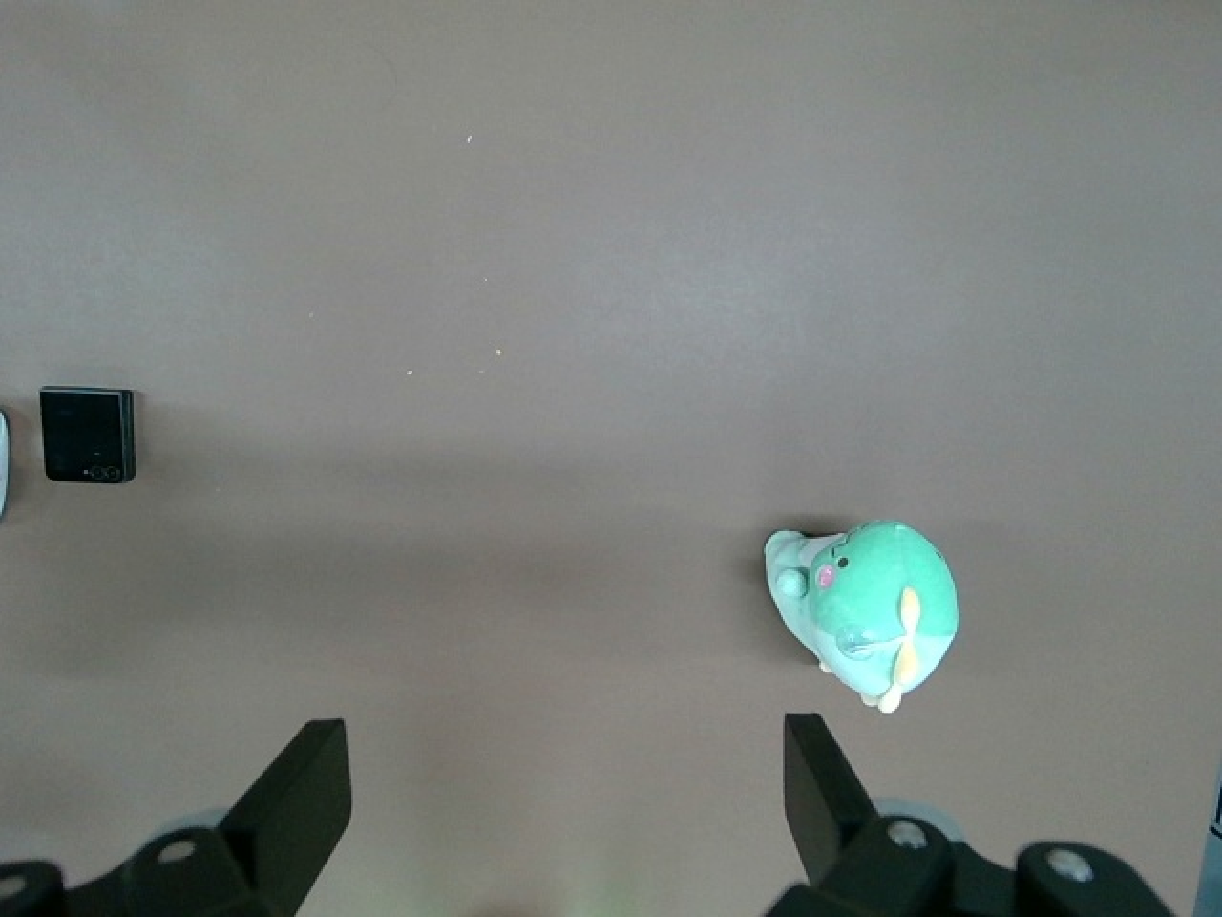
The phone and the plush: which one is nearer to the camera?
The plush.

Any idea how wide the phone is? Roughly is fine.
8 cm.

